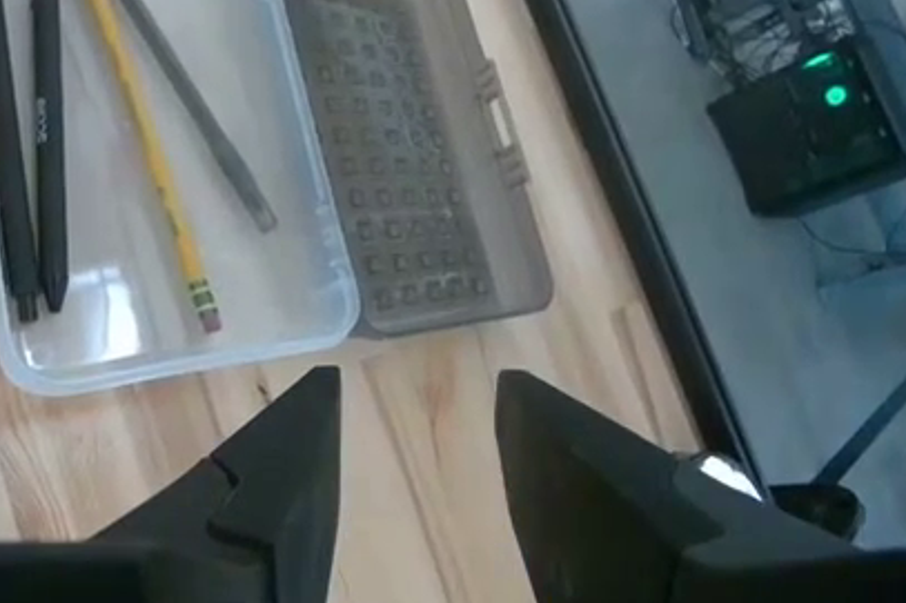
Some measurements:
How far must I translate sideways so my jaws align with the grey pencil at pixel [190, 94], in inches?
3.2 inches left, approximately.
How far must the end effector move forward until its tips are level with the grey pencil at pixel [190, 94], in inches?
Close to 8.7 inches.
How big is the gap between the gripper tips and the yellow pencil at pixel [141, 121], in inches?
My estimate: 8.7 inches.
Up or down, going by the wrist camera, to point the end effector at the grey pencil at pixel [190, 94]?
Up, in the camera frame.
